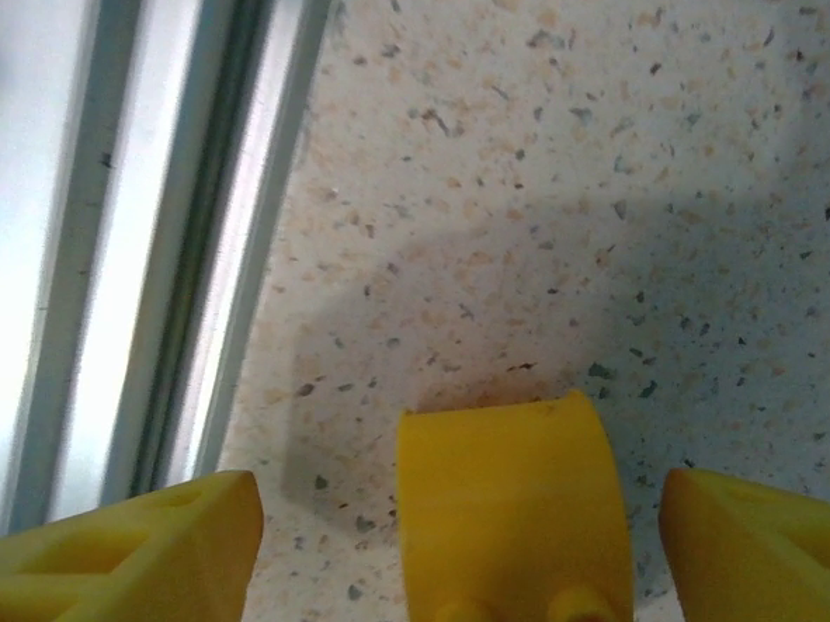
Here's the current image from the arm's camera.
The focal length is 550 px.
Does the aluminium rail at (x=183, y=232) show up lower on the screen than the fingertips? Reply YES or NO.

NO

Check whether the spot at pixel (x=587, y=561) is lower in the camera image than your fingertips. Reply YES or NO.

YES

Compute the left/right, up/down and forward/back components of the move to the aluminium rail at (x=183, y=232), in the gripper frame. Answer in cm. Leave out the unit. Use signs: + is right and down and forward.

-5.2, -3.7, 3.0

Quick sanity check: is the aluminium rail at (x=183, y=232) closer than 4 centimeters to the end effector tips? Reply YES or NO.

NO

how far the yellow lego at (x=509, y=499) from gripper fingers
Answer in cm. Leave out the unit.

1.2

